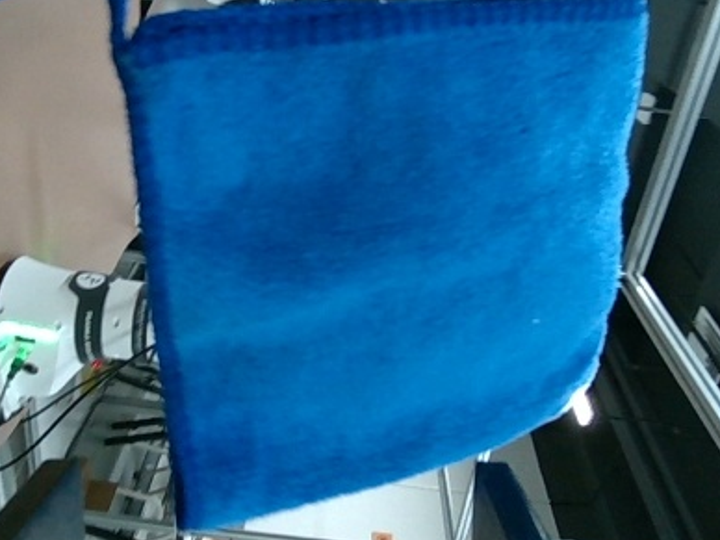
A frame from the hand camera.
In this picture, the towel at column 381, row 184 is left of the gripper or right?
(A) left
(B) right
B
